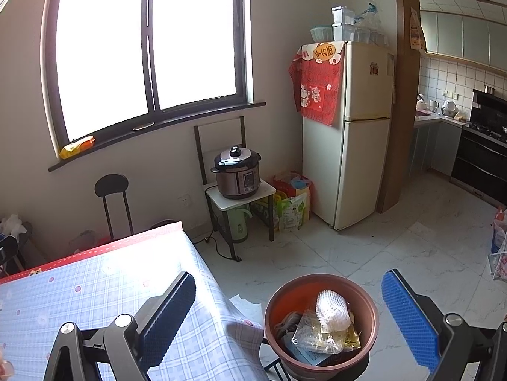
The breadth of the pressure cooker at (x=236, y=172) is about 0.28m.
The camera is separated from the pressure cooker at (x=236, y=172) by 1.27m.
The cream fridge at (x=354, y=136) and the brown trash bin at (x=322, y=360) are 1.26m apart.
